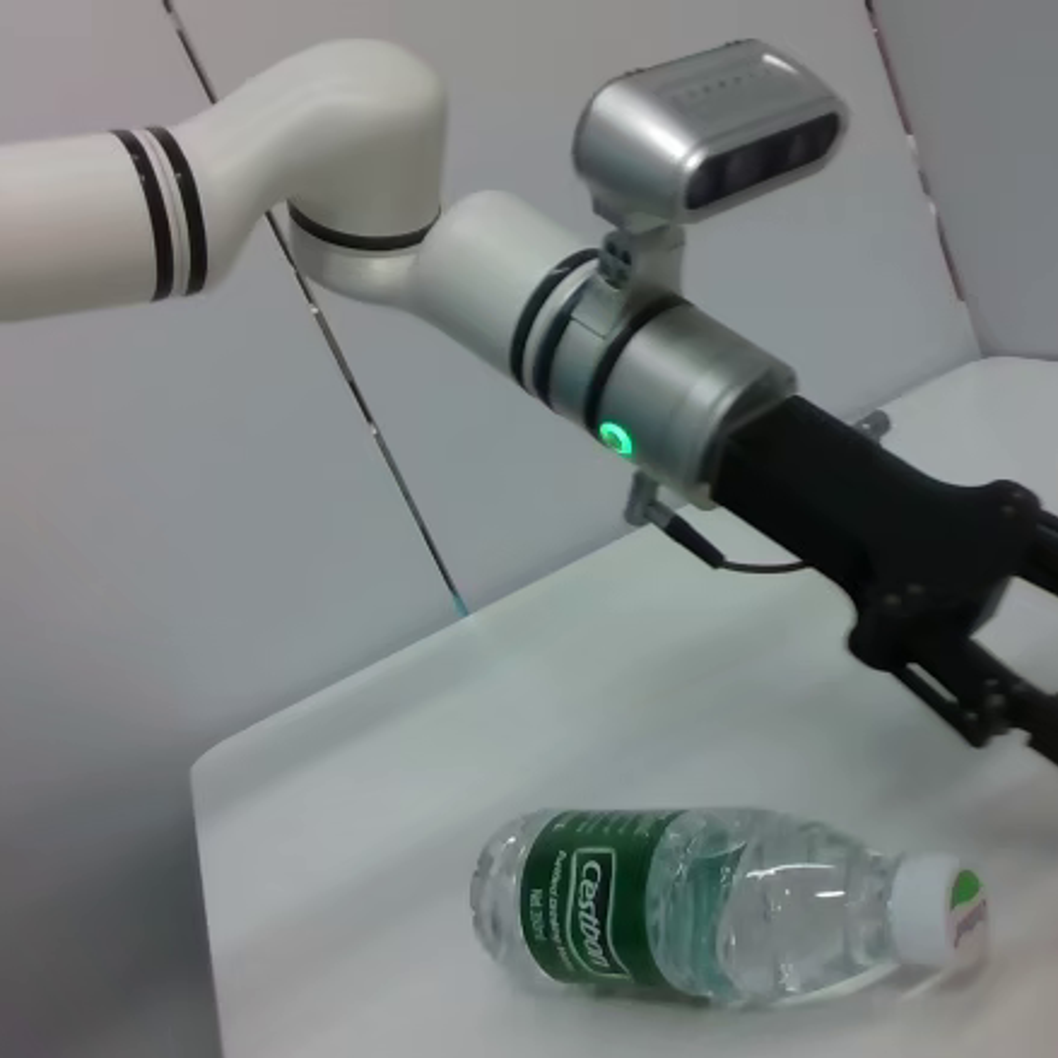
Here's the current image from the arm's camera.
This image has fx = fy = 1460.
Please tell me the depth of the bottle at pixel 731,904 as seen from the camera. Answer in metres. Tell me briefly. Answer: Measured from the camera, the bottle at pixel 731,904 is 0.450 metres away.
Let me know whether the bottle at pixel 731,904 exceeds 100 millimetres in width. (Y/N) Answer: N
